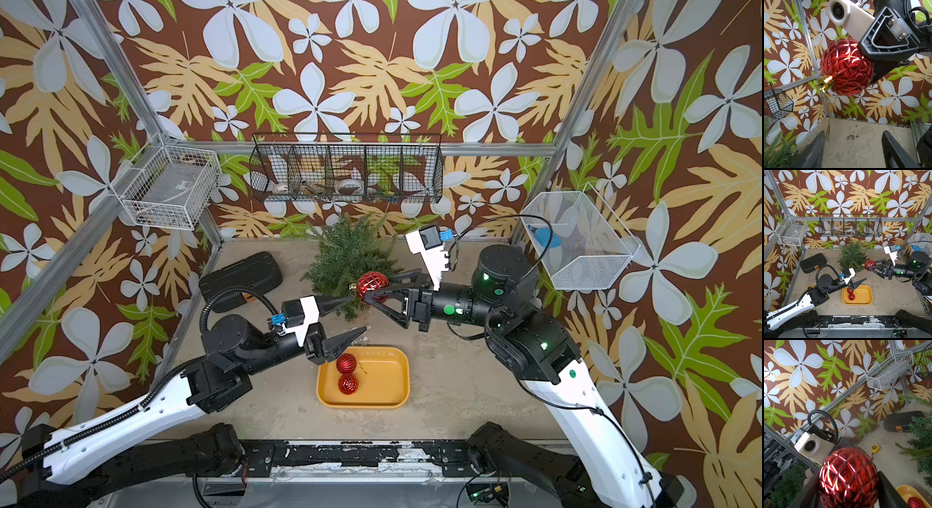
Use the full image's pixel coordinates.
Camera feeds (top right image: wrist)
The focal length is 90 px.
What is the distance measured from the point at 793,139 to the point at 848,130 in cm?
38.1

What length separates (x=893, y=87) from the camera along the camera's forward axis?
621 mm

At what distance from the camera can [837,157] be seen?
0.53 m

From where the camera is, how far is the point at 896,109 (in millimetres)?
663

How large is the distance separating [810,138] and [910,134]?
679mm

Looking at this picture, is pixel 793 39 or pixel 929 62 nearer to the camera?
pixel 929 62

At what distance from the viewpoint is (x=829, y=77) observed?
0.259 feet

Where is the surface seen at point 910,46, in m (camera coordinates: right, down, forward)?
(0.072, -0.041, 0.104)

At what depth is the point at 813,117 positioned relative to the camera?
849 millimetres

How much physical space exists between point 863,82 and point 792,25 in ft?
2.78

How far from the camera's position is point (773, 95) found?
0.57 m

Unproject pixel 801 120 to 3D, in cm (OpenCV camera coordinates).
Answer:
(-35.1, 25.6, 74.1)

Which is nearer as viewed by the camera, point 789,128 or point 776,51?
point 776,51

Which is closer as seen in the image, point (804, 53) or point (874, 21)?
point (874, 21)

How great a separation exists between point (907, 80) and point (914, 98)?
122 mm

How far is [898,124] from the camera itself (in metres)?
0.69

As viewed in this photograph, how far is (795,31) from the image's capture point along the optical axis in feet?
2.37
